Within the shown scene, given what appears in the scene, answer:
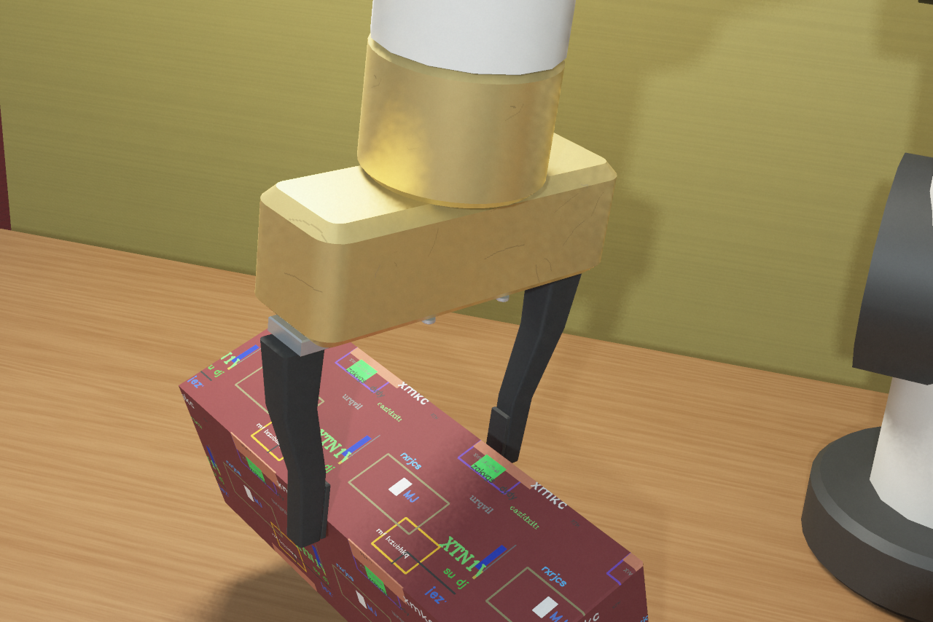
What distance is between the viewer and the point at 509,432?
1.775 ft

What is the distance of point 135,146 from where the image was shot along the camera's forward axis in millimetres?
1096

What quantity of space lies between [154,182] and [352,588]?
26.04 inches

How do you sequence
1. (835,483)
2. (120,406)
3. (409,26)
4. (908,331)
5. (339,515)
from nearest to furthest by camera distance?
1. (409,26)
2. (339,515)
3. (908,331)
4. (835,483)
5. (120,406)

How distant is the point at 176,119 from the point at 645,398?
1.575 ft

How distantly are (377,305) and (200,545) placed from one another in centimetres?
25.5

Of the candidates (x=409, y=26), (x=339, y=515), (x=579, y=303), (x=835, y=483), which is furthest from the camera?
(x=579, y=303)

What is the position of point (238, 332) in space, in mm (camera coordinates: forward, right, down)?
(841, -141, 13)

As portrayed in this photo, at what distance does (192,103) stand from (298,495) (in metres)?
0.650

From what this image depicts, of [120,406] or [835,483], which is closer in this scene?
[835,483]

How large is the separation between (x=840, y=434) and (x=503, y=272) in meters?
0.374

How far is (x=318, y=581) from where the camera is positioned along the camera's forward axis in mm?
550

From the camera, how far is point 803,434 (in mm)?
770

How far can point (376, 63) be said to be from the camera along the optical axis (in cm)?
42.6

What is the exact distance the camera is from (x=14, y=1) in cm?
107.5

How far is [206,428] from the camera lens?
0.559 m

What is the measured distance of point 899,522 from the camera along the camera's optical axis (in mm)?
631

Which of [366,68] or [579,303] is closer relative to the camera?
[366,68]

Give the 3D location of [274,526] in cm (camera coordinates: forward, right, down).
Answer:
(55.8, -7.9, 8.9)

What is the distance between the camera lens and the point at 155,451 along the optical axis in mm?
711

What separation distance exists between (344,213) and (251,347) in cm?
16.3

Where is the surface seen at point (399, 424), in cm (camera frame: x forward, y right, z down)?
(52.2, -2.6, 4.4)
